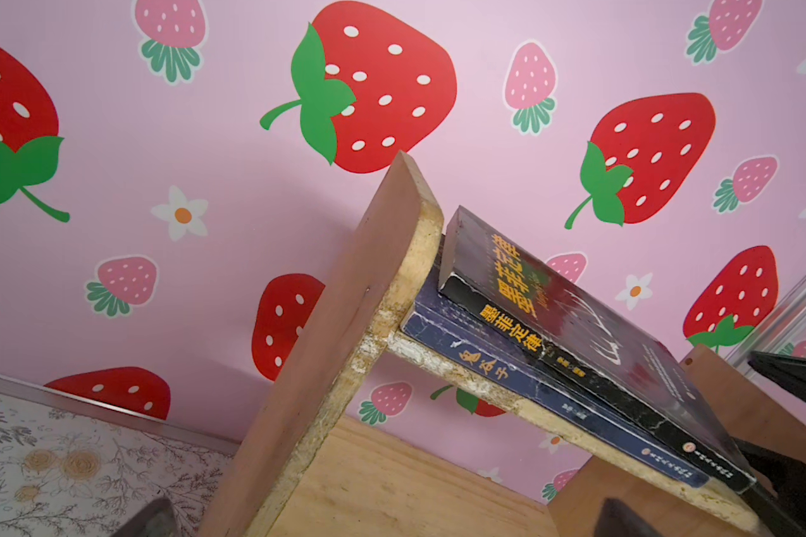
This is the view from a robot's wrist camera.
**Question:** Is it a move to the right to line the TCP up with the black antler book at (x=665, y=400)?
**Answer:** yes

**Question:** Does reaching the navy book at (x=437, y=324) mean moving the hand left or right? Tell me briefly.
**Answer:** Right!

**Question:** Along the gripper's pointing direction, how far is the fingertip plane from the black antler book at (x=665, y=400)? Tell me briefly.
**Answer:** 14 cm.

**Question:** How much more forward travel do the fingers need to be level with the navy book at (x=437, y=324)? Tell me briefly.
**Answer:** 11 cm or so.

